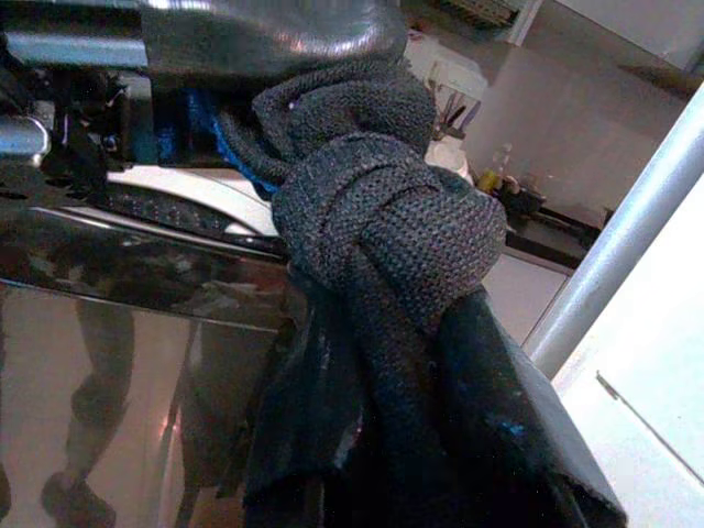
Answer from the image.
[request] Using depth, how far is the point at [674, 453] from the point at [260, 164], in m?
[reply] My estimate is 0.292m.
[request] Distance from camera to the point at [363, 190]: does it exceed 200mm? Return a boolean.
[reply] false
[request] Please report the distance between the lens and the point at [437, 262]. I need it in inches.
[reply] Approximately 2.6in.
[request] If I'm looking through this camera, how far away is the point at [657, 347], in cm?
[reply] The camera is 28.0cm from the point at [657, 347].
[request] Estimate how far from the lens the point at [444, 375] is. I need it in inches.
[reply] Close to 2.5in.
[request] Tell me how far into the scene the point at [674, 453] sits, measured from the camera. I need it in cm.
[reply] It's 25.5cm away.
